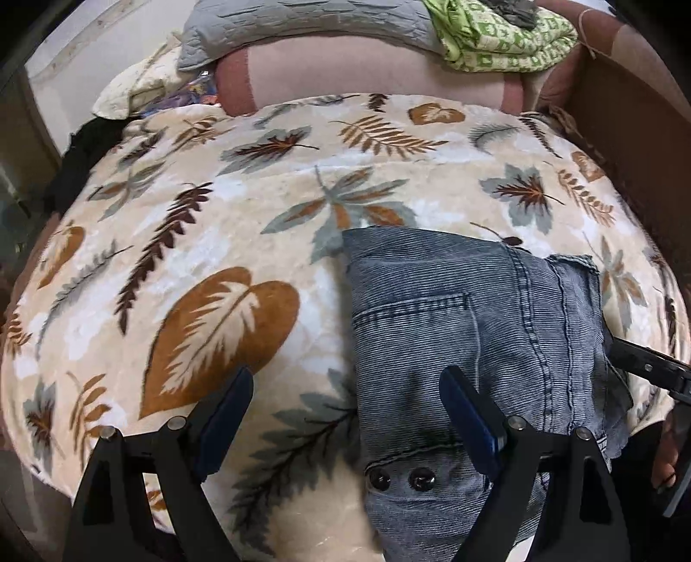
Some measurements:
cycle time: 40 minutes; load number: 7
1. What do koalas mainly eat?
Koalas mainly eat eucalyptus leaves.
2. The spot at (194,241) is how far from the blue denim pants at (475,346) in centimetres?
27.6 cm
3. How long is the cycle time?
The cycle time is 40 minutes.
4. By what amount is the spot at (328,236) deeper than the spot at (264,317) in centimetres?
4.6 cm
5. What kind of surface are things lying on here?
A bed or sofa with a patterned cover
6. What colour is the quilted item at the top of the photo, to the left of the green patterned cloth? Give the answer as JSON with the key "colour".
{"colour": "grey"}
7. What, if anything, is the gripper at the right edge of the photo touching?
The folded denim garment
